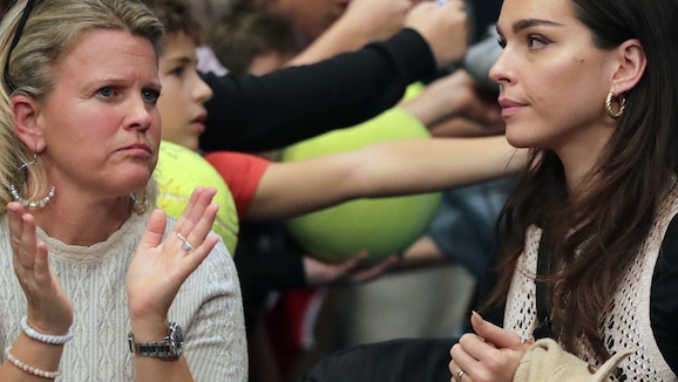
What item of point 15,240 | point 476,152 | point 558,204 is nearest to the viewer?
point 15,240

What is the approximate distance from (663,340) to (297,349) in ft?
12.6

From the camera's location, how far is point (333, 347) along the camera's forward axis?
338 inches

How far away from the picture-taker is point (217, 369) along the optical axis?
4.23 meters

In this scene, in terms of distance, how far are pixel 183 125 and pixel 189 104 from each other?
0.05 metres

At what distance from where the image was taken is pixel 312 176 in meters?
5.86

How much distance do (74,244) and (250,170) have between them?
61.3 inches

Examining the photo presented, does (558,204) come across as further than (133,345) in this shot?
Yes

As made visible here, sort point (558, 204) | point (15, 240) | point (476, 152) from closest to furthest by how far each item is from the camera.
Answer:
point (15, 240) → point (558, 204) → point (476, 152)

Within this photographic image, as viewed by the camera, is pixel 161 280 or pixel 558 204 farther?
pixel 558 204

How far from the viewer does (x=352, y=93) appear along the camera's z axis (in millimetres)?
5889

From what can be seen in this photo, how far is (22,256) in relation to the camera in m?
3.66

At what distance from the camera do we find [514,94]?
444 centimetres

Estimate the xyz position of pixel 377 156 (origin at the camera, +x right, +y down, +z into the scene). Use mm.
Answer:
(84, -77, 5884)

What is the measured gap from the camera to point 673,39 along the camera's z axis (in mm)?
4355

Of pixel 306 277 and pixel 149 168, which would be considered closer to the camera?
pixel 149 168

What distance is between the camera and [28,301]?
3.74m

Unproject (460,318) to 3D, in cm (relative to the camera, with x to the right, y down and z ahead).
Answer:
(39, 41, 850)

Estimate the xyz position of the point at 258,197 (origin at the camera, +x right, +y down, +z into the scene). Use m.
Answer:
(-0.18, 0.01, 5.84)

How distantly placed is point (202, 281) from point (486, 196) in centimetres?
343

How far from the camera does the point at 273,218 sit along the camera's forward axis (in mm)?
5968

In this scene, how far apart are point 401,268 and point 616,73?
11.4 ft

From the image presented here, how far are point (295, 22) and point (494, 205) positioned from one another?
3.10ft
